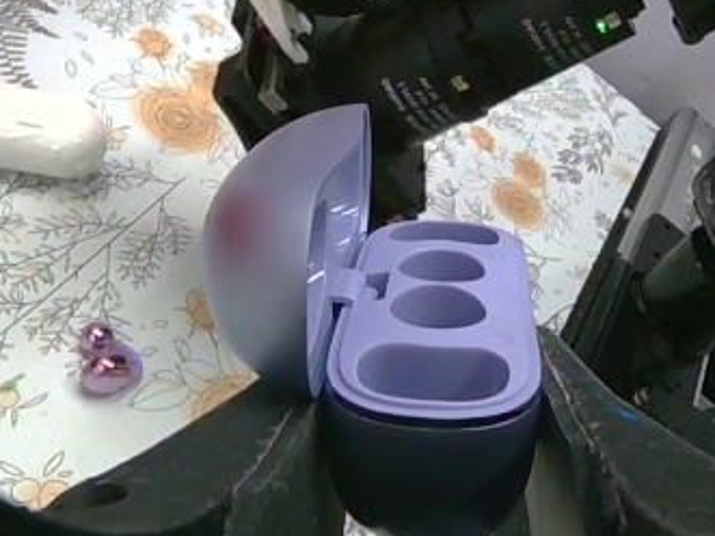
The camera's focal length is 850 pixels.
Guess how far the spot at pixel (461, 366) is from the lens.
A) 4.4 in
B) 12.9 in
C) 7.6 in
A
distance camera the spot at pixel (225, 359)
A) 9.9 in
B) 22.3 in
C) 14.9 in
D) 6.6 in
C
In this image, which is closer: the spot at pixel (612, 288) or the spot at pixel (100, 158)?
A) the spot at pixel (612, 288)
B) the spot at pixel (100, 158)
B
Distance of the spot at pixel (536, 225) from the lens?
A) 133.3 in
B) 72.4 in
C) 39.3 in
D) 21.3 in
D
